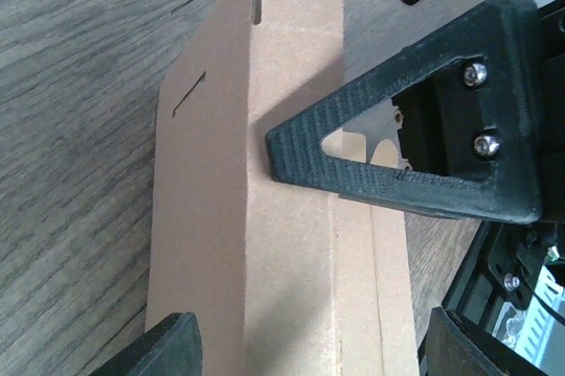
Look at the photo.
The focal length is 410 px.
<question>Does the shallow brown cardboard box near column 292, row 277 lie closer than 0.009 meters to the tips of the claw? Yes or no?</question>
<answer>no</answer>
